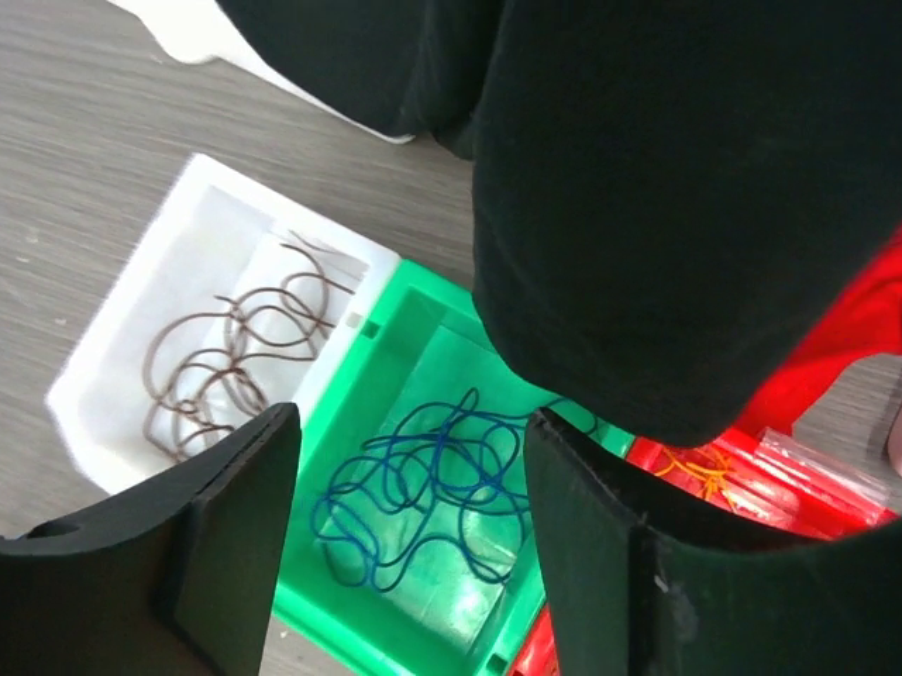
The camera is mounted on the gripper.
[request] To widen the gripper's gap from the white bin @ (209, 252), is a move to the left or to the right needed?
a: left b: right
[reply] b: right
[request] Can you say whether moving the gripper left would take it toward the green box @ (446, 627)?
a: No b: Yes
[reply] a: No
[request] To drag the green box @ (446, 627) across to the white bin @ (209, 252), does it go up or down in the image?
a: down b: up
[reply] b: up
